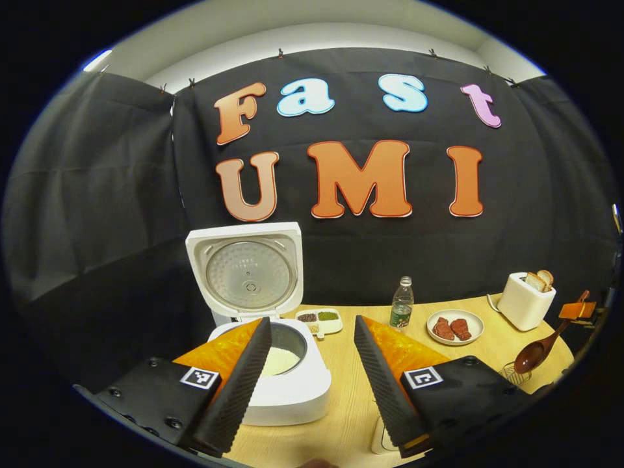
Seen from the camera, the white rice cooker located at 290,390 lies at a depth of 22.5 cm.
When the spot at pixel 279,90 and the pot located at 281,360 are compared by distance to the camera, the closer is the pot located at 281,360.
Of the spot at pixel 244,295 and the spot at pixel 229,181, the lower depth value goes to the spot at pixel 244,295.
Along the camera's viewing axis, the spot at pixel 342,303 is 79.8 cm out.
